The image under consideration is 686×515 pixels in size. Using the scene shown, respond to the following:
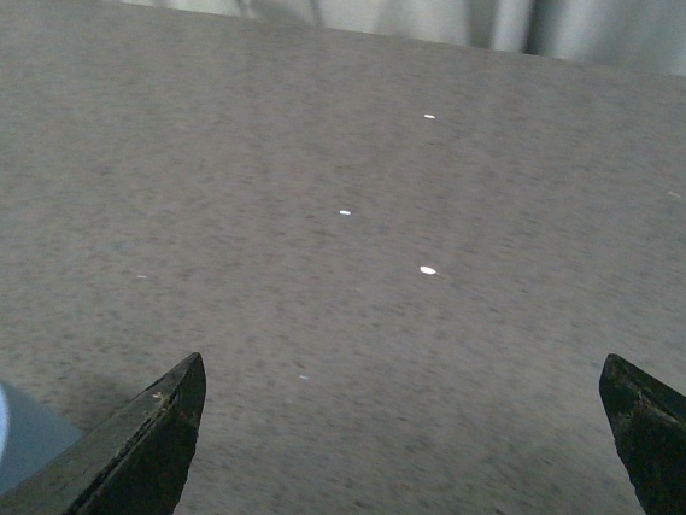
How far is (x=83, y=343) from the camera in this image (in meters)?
0.306

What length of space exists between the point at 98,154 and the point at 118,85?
0.327 feet

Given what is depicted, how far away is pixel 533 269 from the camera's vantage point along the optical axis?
308mm

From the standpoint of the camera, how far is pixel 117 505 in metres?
0.070

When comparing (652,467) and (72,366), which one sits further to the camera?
(72,366)

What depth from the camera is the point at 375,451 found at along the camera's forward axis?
0.253 metres

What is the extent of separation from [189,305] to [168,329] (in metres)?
0.020

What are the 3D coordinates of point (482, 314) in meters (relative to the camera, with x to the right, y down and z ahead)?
(0.086, 0.035, 0.293)

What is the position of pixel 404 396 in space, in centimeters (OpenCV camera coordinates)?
(3.5, 7.8, 26.8)

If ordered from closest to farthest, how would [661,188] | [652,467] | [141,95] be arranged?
[652,467], [661,188], [141,95]

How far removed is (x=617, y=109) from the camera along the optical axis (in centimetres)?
38.8

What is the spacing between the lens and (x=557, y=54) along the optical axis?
44.8 cm

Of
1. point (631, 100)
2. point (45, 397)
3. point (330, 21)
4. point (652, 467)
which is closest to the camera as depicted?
point (652, 467)

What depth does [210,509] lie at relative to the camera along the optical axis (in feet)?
0.800

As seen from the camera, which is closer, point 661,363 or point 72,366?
point 661,363

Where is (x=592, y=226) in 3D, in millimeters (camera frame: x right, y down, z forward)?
(171, -21, 323)

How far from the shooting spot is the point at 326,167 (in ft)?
1.243

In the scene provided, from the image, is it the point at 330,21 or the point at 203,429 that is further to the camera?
the point at 330,21

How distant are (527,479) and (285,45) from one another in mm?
436

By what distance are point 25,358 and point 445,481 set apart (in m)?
0.264

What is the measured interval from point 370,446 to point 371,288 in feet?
0.322

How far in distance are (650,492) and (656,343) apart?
22.8cm

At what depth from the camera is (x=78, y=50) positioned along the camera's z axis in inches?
20.07
